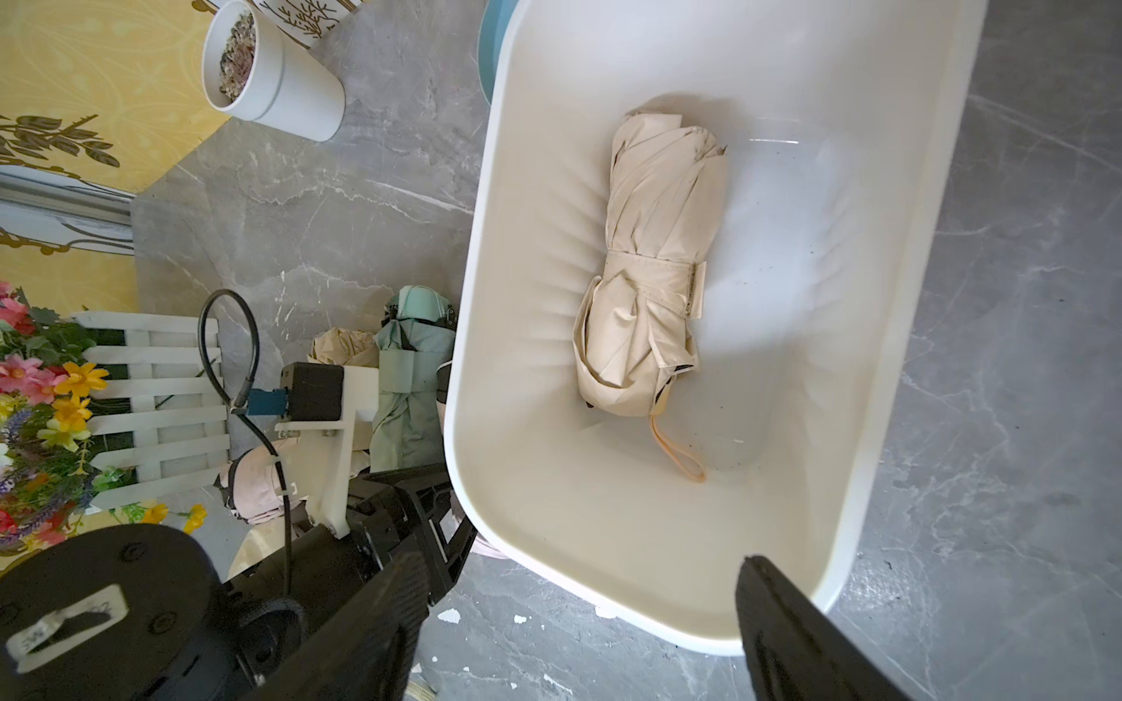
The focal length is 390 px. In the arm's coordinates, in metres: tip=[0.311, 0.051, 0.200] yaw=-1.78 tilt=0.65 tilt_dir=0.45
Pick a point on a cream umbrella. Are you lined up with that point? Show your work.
Cream umbrella: at (656, 271)
Where the gripper would land if lowered vertically: (692, 441)
Error right in the image ≈ -0.012 m
Error up in the image ≈ 0.100 m
Image right, in the arm's axes = (cos(yaw), sin(yaw)) = (cos(-1.78), sin(-1.78)) = (-0.208, -0.978)
Image up, in the arm's axes = (-sin(yaw), cos(yaw)) = (0.978, -0.208)
Move = error right · image right + error up · image up = -0.012 · (-0.208, -0.978) + 0.100 · (0.978, -0.208) = (0.100, -0.009) m
Target = tip + move = (0.311, 0.051) + (0.100, -0.009) = (0.411, 0.042) m
Distance to move = √(0.100² + (-0.009)²) = 0.100 m
Lined up (within 0.02 m)? 0.100 ≥ 0.02, so no
